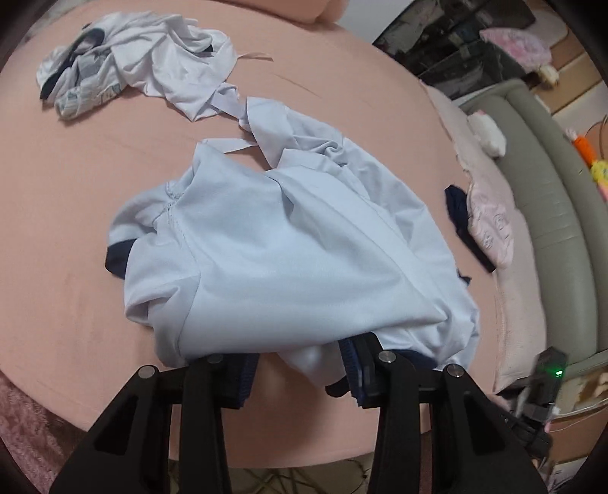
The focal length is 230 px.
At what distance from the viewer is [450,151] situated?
1.978ft

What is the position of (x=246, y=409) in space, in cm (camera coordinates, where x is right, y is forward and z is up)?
(-4.1, 15.2, -12.2)

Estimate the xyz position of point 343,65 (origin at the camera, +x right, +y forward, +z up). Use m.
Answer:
(0.113, 0.450, 0.481)

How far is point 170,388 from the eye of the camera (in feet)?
0.210

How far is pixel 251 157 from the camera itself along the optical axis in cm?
22.5

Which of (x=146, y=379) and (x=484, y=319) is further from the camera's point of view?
(x=484, y=319)

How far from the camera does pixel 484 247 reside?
1.312 ft

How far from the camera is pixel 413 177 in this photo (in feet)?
1.245

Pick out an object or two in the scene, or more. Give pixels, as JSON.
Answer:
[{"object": "grey sofa", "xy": [551, 171]}, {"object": "pink bed", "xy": [68, 213]}]

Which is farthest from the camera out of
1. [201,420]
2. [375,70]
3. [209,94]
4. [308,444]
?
[375,70]

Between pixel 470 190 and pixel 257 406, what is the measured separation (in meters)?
0.569

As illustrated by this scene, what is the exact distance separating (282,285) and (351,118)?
36.7 centimetres

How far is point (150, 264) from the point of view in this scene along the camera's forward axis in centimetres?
8.9

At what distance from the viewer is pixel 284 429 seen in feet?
0.516

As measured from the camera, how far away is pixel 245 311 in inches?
3.32

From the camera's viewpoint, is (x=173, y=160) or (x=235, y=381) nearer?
(x=235, y=381)

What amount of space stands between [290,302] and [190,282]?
41mm

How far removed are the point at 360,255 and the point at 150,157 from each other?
0.668 feet
